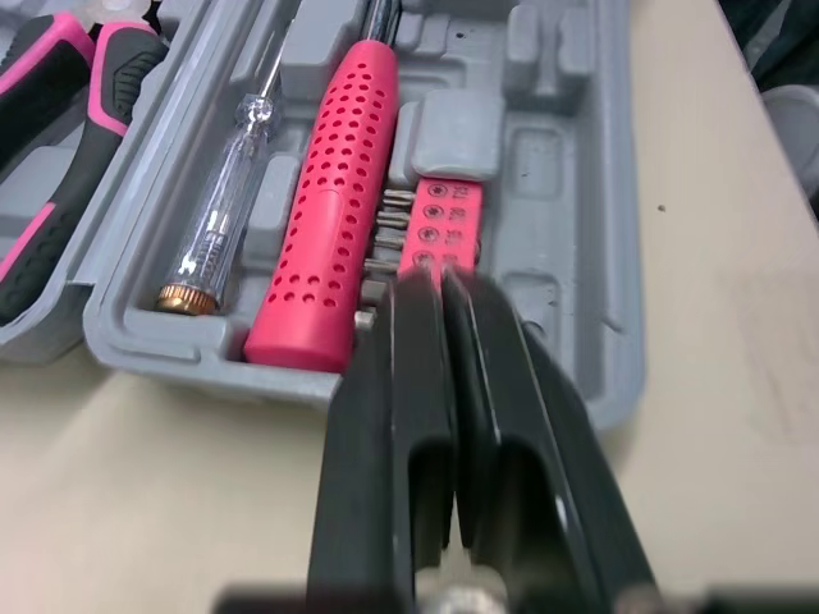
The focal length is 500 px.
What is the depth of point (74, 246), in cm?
11.8
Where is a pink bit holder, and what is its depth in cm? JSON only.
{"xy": [442, 228], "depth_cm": 11.4}
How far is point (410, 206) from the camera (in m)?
0.12
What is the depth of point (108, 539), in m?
0.11
